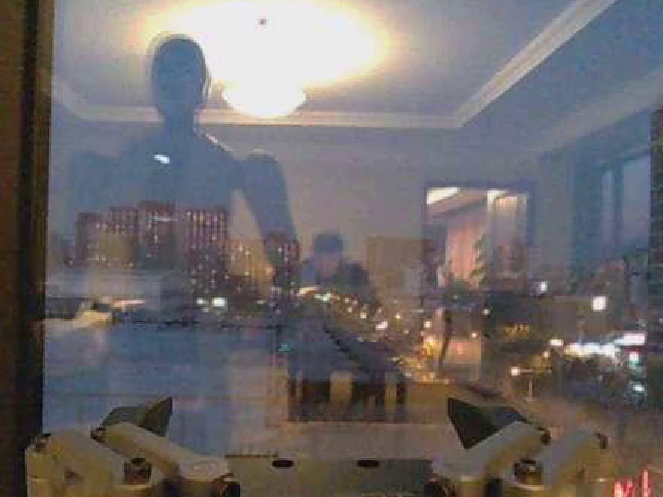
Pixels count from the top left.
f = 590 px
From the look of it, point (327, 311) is 53 cm from the camera.
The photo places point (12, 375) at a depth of 47 cm.
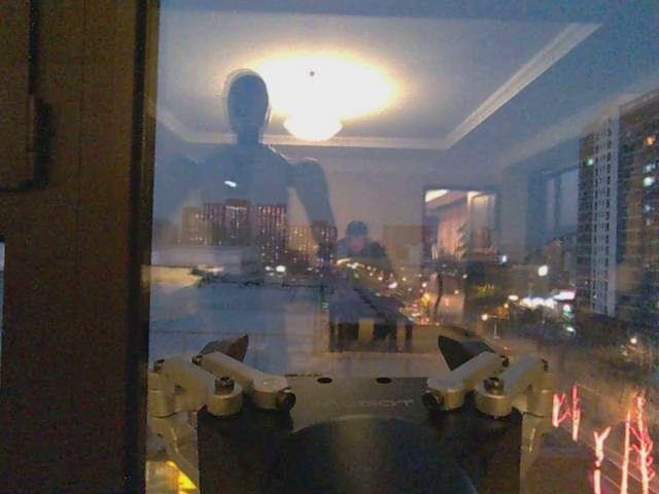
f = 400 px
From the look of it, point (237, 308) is 51 cm from the camera.
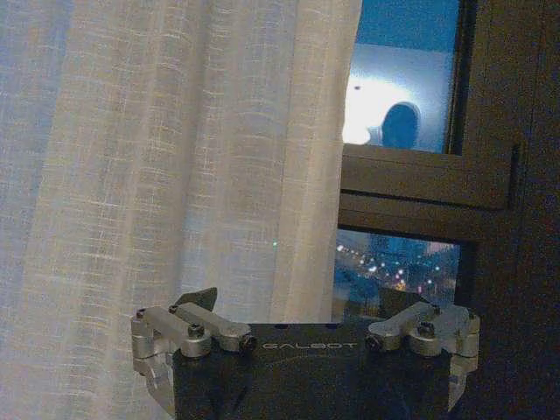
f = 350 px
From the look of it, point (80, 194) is 33 cm from the camera.
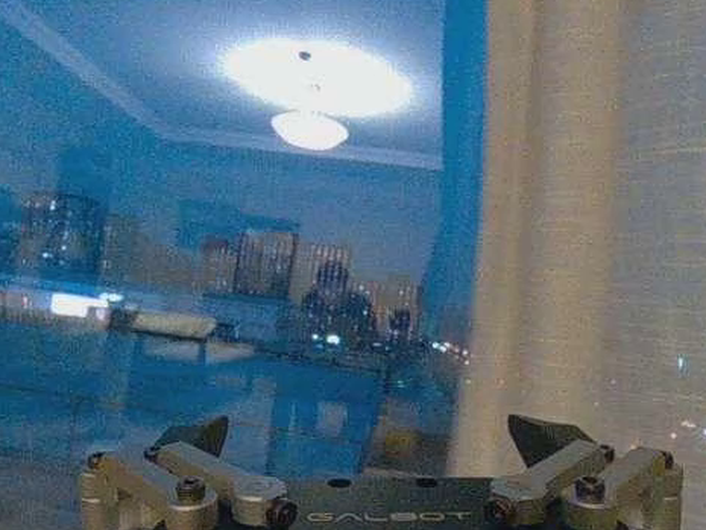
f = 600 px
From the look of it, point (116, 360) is 55 cm from the camera.
